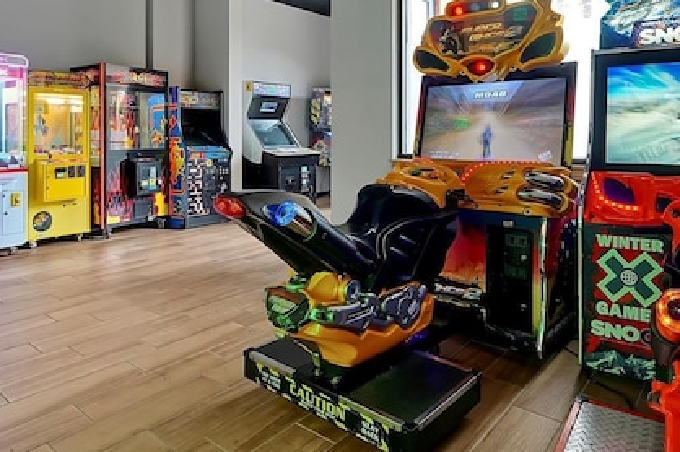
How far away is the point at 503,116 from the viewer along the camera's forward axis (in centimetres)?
275

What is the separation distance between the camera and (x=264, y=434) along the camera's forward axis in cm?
195

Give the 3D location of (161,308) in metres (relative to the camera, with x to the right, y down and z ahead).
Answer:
(-1.11, 0.51, 3.40)

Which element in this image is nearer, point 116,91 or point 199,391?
point 199,391

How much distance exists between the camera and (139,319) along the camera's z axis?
320 centimetres

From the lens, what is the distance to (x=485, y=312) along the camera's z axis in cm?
269

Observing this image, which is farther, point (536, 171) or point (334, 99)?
point (334, 99)

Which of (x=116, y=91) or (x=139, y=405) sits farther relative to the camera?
(x=116, y=91)

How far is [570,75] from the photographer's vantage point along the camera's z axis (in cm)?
253

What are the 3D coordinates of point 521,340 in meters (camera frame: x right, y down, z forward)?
(0.90, 0.56, 2.51)

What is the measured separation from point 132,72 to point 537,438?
5.42 meters

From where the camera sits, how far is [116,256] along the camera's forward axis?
4.88 meters

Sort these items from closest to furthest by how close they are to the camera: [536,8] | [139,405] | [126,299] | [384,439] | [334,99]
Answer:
[384,439] < [139,405] < [536,8] < [126,299] < [334,99]

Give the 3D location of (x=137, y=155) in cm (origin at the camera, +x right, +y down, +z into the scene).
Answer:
(-223, -80, 587)

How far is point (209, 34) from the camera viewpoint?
6.68m

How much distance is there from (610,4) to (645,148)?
0.75 meters

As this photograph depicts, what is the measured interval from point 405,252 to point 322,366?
0.57 meters

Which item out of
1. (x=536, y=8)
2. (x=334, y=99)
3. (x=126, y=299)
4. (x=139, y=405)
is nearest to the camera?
(x=139, y=405)

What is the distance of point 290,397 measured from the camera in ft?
7.03

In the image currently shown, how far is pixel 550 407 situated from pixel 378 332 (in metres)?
0.77

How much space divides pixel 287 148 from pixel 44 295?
412cm

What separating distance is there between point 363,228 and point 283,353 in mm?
654

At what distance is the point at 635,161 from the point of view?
213 cm
